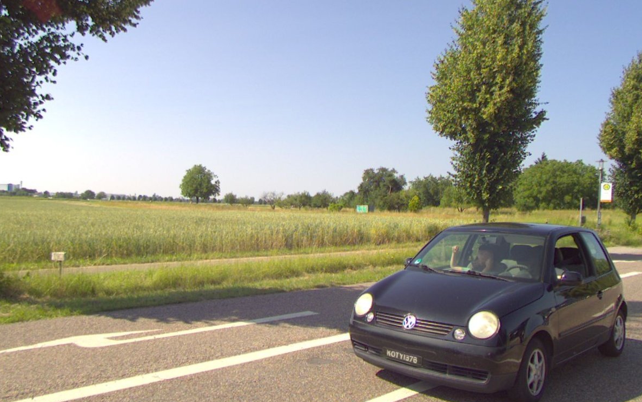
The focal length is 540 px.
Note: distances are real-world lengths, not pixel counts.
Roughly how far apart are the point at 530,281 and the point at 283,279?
29.0ft

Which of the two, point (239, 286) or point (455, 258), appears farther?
point (239, 286)

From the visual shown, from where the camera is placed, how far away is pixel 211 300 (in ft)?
29.3

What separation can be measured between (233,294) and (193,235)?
30.2ft

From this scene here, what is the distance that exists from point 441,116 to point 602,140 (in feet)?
69.9

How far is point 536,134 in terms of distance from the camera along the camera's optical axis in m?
21.3

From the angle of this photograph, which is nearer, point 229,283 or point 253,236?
point 229,283

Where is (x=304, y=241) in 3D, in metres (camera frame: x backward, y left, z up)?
(-22.30, 0.74, -1.62)

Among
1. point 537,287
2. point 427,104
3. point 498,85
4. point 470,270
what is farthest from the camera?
point 427,104

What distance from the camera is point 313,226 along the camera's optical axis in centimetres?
2327

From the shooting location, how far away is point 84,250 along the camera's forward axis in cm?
1534

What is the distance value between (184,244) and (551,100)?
45.8 ft

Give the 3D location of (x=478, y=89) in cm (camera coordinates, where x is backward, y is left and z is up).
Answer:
(-2086, -570, 392)

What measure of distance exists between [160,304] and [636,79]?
36206mm

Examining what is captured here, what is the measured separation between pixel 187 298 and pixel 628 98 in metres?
35.8

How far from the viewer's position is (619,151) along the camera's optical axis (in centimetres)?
3532

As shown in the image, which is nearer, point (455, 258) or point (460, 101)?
point (455, 258)

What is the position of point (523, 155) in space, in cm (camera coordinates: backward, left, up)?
(-2217, -777, 165)

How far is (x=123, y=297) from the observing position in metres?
8.88

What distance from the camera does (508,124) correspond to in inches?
854

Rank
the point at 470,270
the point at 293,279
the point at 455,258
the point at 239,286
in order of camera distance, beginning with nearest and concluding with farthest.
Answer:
1. the point at 470,270
2. the point at 455,258
3. the point at 239,286
4. the point at 293,279

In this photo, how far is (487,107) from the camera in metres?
20.4

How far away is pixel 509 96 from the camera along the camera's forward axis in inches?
810
